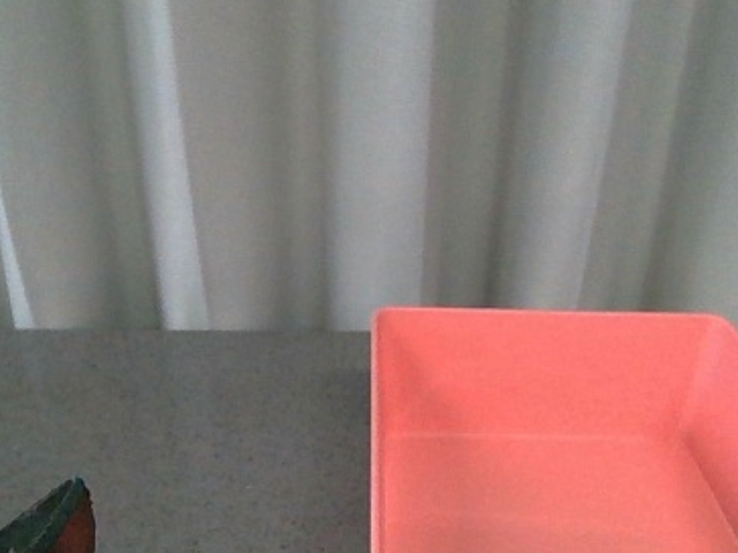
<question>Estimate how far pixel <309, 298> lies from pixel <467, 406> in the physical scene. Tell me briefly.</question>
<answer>The actual distance between pixel <467, 406> and pixel <309, 298> is close to 23.0 centimeters.</answer>
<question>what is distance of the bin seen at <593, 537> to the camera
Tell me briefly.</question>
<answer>In this image, the depth of the bin seen at <593, 537> is roughly 50.7 centimeters.</answer>
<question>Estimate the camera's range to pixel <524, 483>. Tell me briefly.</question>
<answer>Along the camera's viewing axis, pixel <524, 483> is 55.2 centimeters out.</answer>
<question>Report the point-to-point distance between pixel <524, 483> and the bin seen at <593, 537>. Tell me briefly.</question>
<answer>The estimated distance from the bin seen at <593, 537> to pixel <524, 483> is 6.2 centimeters.</answer>
